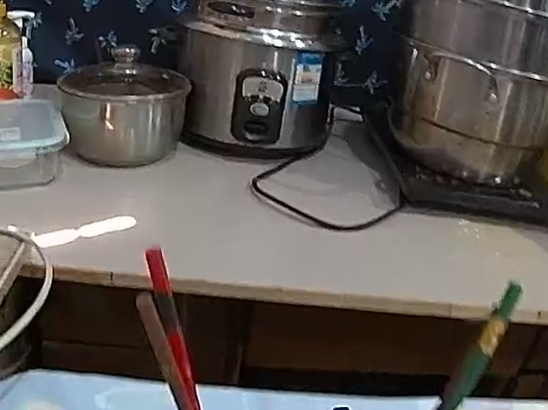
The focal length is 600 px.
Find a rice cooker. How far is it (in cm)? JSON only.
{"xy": [263, 43], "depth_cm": 76.7}
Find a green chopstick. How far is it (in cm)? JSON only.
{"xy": [480, 355], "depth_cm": 27.8}
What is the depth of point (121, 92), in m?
0.771
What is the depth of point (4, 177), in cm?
71.8
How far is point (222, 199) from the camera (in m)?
0.755
